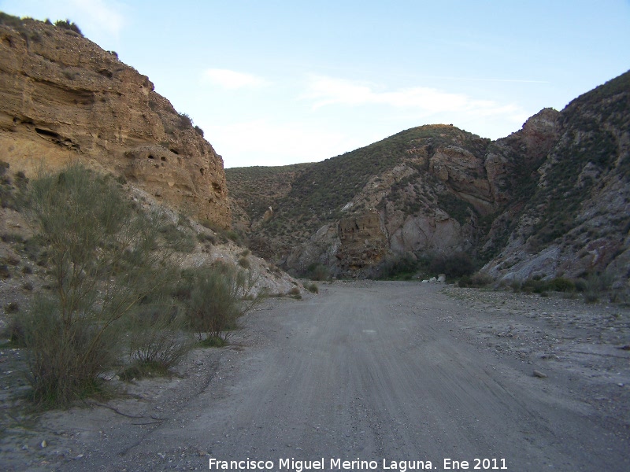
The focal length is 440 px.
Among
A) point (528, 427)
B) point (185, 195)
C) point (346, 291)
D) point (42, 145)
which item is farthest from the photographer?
point (346, 291)

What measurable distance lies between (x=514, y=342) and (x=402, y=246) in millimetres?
40222

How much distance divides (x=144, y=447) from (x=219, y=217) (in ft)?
84.4

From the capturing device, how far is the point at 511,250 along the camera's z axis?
1366 inches

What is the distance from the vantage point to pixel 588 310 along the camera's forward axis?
561 inches

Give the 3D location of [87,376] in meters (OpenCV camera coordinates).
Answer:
(-3.24, 2.00, 6.27)

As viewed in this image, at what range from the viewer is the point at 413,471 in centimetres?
443

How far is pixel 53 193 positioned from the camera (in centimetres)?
609

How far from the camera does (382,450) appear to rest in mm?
4855

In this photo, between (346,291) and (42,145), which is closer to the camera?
(42,145)

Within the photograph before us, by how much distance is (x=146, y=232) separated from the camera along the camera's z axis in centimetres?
674

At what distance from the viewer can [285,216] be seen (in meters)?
57.9

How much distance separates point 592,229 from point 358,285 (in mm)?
18341

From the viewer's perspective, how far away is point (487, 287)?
91.5ft

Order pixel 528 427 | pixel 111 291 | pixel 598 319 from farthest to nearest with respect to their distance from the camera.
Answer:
1. pixel 598 319
2. pixel 111 291
3. pixel 528 427

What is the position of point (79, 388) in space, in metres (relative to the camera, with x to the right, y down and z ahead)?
(-3.28, 2.12, 6.14)

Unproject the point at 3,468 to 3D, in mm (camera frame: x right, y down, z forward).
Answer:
(-3084, 2304, 4363)

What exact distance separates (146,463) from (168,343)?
12.3 feet

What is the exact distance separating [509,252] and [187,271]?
30592 millimetres

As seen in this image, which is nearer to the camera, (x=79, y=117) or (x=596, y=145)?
(x=79, y=117)

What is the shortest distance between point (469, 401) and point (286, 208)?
54.8 meters

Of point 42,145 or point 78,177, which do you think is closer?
point 78,177

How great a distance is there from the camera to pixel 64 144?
21.1m
